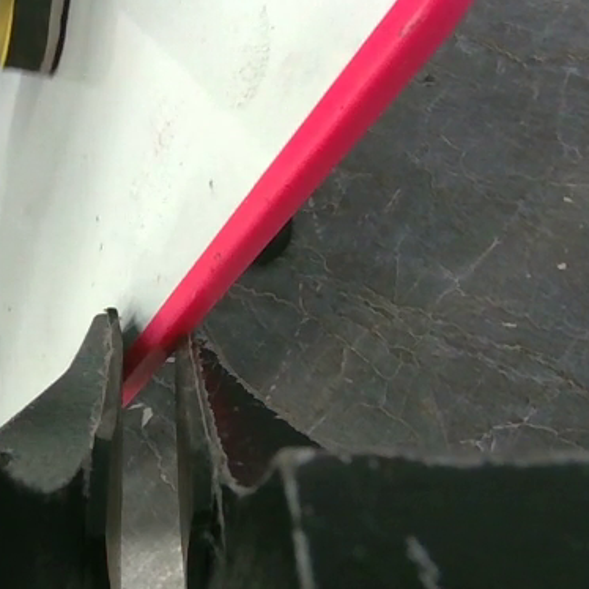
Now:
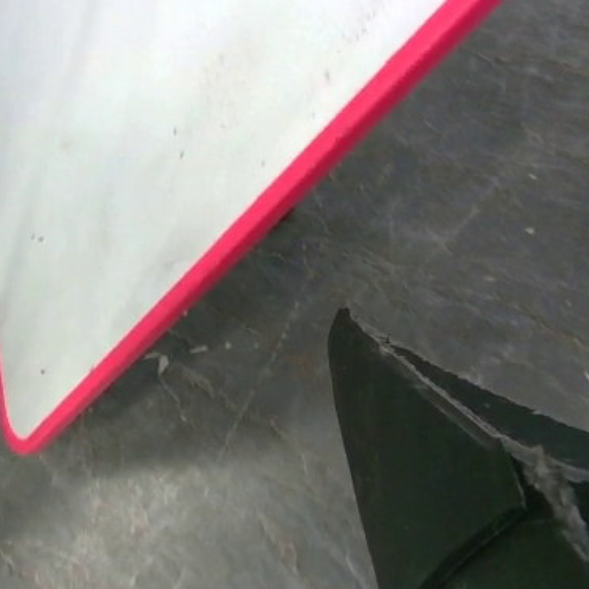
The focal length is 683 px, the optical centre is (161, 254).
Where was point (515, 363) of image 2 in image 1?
[537, 429]
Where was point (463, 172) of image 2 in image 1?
[484, 196]
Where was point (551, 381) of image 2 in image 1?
[581, 454]
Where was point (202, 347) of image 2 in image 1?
hidden
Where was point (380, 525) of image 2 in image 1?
on the gripper
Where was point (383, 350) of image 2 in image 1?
on the gripper
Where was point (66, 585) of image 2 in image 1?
out of view
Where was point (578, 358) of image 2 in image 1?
out of view
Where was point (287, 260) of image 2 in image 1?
[281, 301]
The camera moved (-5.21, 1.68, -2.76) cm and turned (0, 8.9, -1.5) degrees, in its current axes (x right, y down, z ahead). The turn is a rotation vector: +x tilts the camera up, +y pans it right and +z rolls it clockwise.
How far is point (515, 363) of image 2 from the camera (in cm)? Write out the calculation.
In image 1: (537, 429)
Lens distortion: small
With the camera's turn undone = (537, 429) rotated by (0, -8.9, 1.5) degrees = (404, 425)
Disparity in x = 404 − 515 = -111 px
Pixels from centre = 404 − 161 = 243 px
Depth = (focal length × move right − pixels from centre × move ahead) / disparity = (683 × (-5.21) − 243 × (-2.76)) / (-111) = (-3558.43 − (-670.68)) / (-111) = -2887.75 / (-111) = 26.0 cm
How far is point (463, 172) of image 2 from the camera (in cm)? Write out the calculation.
In image 1: (484, 196)
Lens distortion: small
With the camera's turn undone = (484, 196) rotated by (0, -8.9, 1.5) degrees = (363, 206)
Disparity in x = 363 − 463 = -100 px
Pixels from centre = 363 − 161 = 202 px
Depth = (focal length × move right − pixels from centre × move ahead) / disparity = (683 × (-5.21) − 202 × (-2.76)) / (-100) = (-3558.43 − (-557.52)) / (-100) = -3000.91 / (-100) = 30.0 cm
